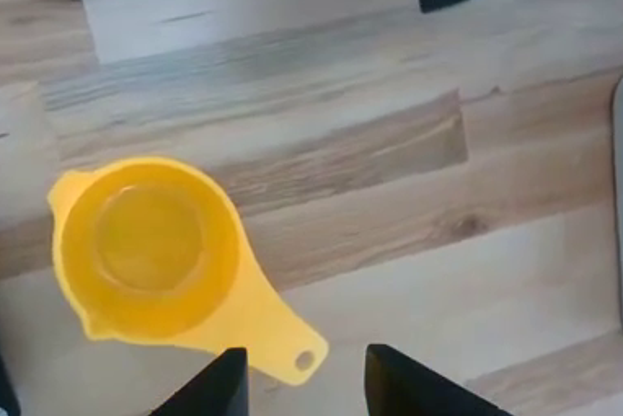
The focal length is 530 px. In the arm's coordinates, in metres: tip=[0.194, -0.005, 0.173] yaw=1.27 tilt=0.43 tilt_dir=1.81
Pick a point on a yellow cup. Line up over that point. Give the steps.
Yellow cup: at (147, 248)
Spot straight below the gripper: (155, 272)
Error right in the picture ≈ -0.004 m
Error up in the picture ≈ 0.012 m
Picture right, in the arm's axes = (cos(yaw), sin(yaw)) = (cos(1.27), sin(1.27)) = (0.296, 0.955)
Picture up, in the arm's axes = (-sin(yaw), cos(yaw)) = (-0.955, 0.296)
Move = error right * picture right + error up * picture up = -0.004 * (0.296, 0.955) + 0.012 * (-0.955, 0.296) = (-0.013, 0.000) m
New position = tip + move = (0.194, -0.005) + (-0.013, 0.000) = (0.181, -0.005) m
Length of the move = sqrt((-0.013)^2 + 0.000^2) = 0.013 m
Lined up already (within 0.02 m)? 0.013 < 0.02, so yes
